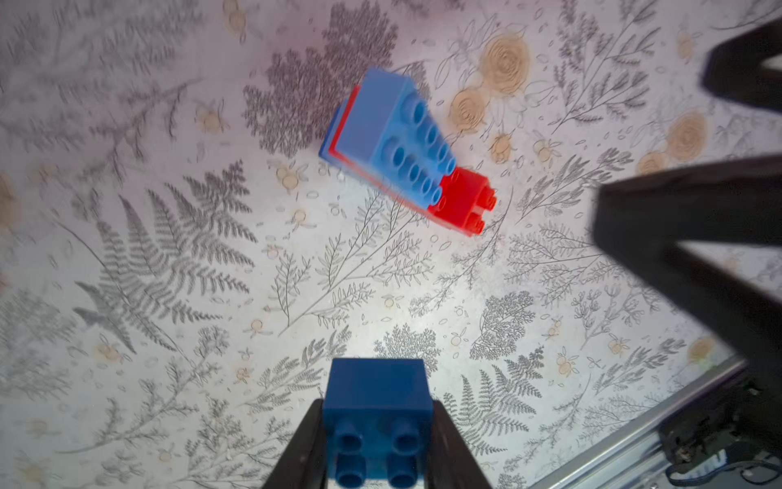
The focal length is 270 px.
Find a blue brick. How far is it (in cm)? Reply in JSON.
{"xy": [378, 401], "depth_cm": 7.9}
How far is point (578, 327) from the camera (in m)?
0.25
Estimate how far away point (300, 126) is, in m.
0.18
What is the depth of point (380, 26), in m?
0.17
